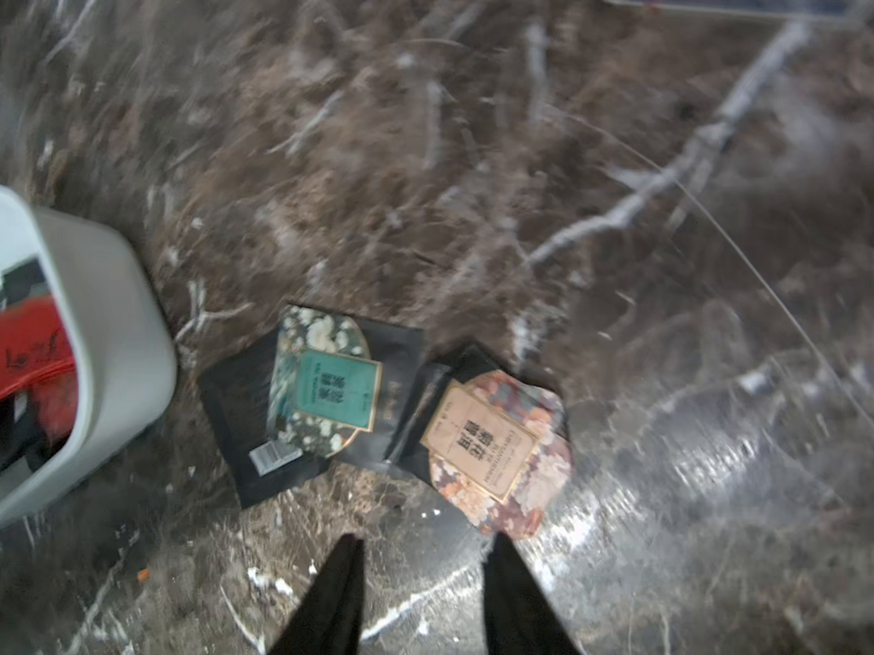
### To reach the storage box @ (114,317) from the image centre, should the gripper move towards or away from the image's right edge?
away from

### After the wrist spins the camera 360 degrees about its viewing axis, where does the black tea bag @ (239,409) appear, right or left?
left

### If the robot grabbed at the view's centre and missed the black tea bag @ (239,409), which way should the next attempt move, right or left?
left

